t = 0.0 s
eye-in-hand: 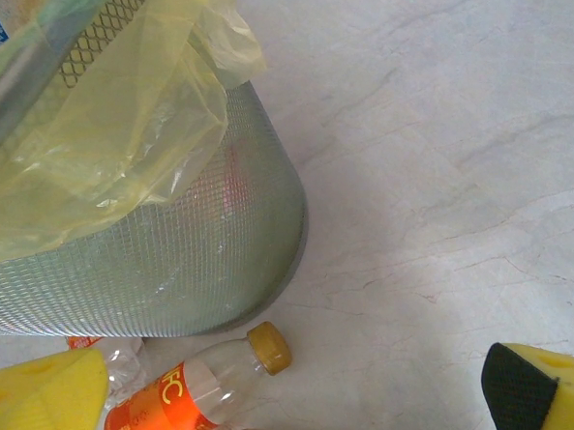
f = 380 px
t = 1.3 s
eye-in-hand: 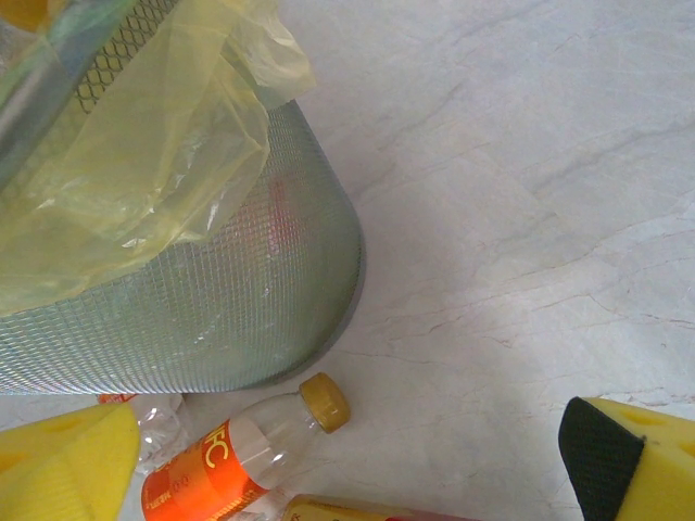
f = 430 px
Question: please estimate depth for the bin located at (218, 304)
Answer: 194 mm

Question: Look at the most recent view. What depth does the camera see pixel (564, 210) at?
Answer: 318 mm

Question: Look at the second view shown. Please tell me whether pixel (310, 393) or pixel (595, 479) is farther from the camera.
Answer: pixel (310, 393)

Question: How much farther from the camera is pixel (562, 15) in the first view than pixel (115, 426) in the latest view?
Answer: 267 mm

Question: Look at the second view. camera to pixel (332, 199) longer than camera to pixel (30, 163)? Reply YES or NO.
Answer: YES

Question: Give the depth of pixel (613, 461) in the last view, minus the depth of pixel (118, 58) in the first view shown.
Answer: -28 mm

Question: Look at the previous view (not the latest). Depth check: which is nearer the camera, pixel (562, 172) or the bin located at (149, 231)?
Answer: the bin located at (149, 231)

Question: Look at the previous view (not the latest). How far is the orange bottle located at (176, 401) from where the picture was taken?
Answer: 278 mm

